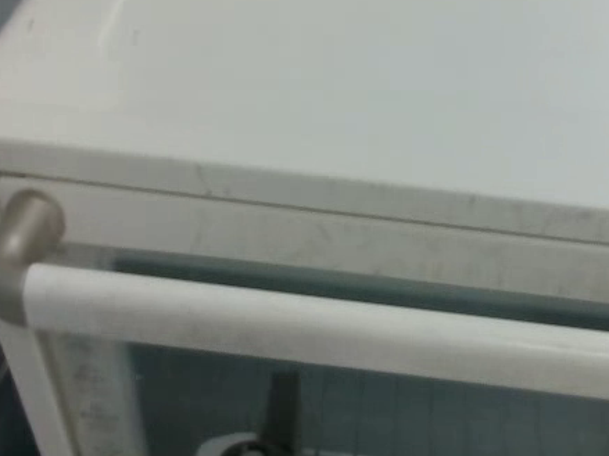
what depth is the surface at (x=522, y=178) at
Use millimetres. 288 millimetres.
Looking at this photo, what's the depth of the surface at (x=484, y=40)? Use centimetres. 34.2 centimetres.
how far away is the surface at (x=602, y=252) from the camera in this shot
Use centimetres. 29.5 centimetres.
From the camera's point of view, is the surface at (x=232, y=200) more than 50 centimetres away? No.
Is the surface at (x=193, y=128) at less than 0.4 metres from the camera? Yes.
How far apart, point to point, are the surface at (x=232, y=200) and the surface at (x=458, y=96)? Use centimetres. 9.5 centimetres.
